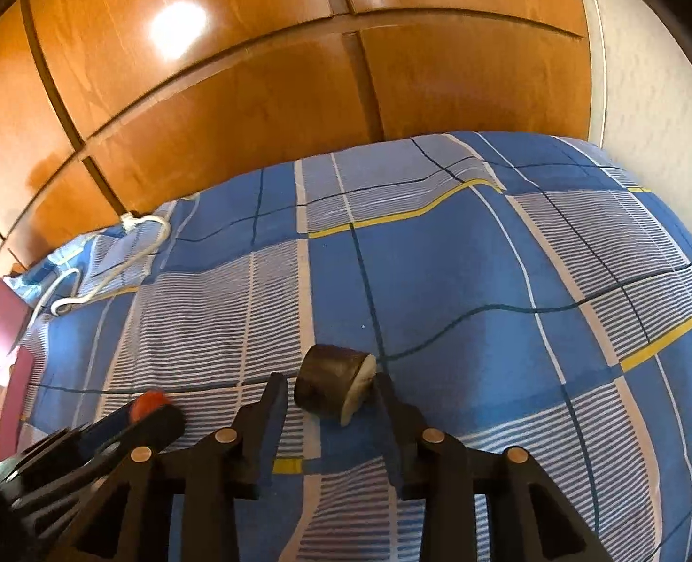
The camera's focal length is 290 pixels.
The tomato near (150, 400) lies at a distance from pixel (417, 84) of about 16in.
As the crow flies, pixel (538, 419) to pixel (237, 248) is 9in.
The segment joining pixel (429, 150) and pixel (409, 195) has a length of 4in.
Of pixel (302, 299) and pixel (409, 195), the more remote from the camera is pixel (409, 195).
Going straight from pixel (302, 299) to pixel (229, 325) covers 2in.
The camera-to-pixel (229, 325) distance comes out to 7in.
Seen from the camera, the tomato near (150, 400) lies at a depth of 5in.
